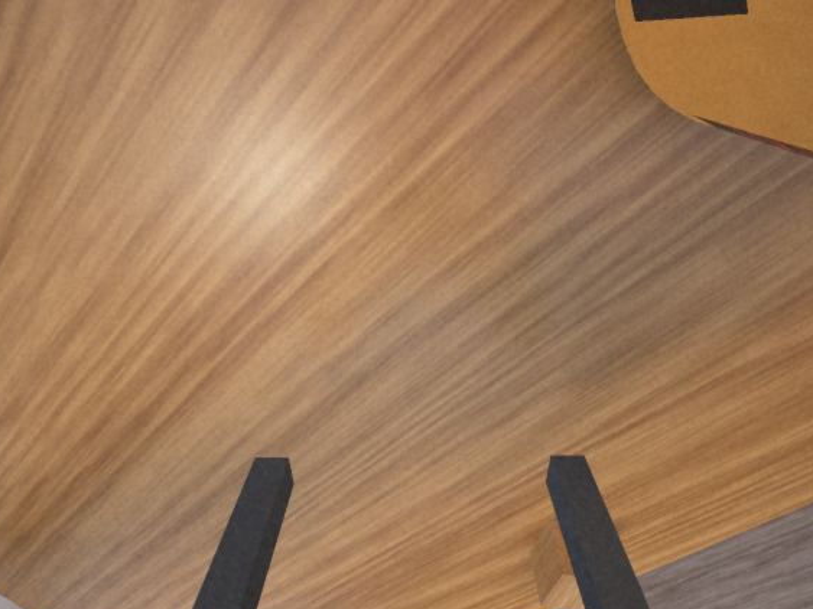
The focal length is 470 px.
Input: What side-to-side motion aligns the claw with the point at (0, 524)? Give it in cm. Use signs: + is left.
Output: 18.3
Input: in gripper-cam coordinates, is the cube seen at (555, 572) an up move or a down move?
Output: down
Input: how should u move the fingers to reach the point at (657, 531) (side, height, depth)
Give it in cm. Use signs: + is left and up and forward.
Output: -10.2, -7.5, 3.4
